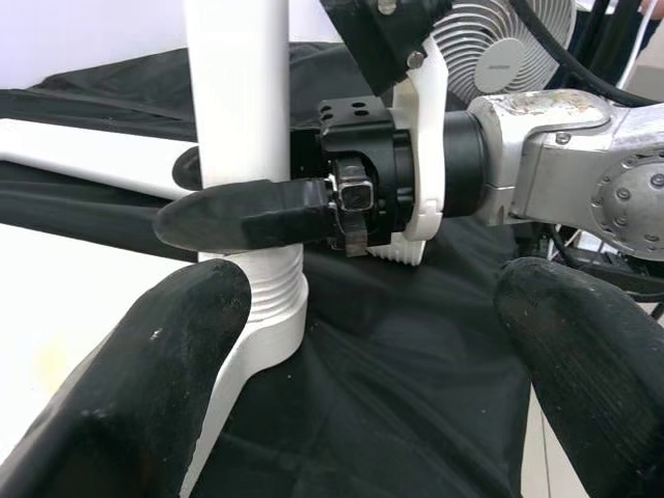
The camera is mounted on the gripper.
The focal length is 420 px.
1. is the camera less than 28 centimetres away from the spot at pixel 360,436
[A] No [B] Yes
[B]
2. What's the distance from my viewpoint to the spot at pixel 388,221?
[A] 31.1 centimetres [B] 16.5 centimetres
[B]
3. Looking at this photo, what's the depth of the spot at pixel 618,404?
[A] 4.2 centimetres [B] 6.3 centimetres
[B]
4. how far is it the spot at pixel 434,89 to the spot at pixel 536,268
[A] 5.0 centimetres [B] 3.0 centimetres [C] 13.3 centimetres [D] 8.1 centimetres
[D]
